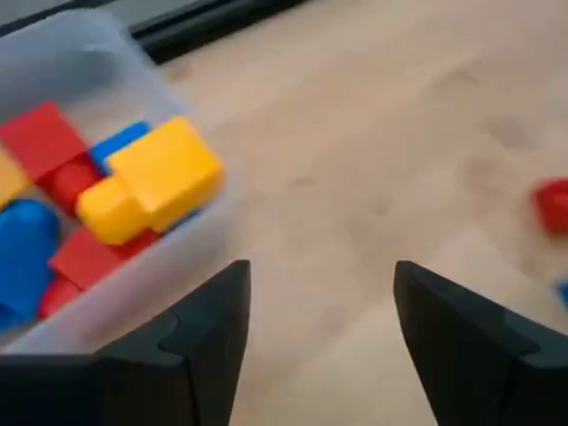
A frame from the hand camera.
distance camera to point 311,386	191 mm.
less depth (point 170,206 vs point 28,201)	Point 170,206.
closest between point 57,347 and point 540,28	Point 57,347.
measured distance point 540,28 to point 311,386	343 mm.
